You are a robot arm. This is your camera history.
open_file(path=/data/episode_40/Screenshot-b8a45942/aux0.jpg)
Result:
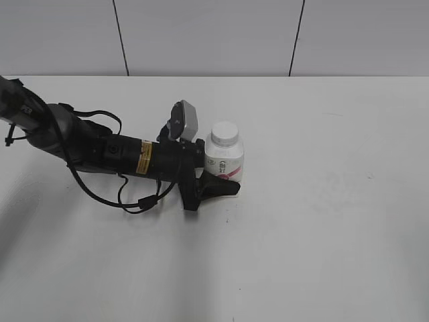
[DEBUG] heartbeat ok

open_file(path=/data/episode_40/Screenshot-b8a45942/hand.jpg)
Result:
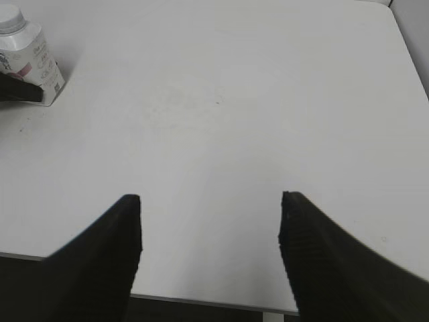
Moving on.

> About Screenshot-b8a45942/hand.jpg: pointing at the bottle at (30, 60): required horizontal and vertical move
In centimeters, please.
Slide 21 cm left and 1 cm up.
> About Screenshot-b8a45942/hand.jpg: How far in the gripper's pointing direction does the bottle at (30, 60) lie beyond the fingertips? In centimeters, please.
That'd be 31 cm.
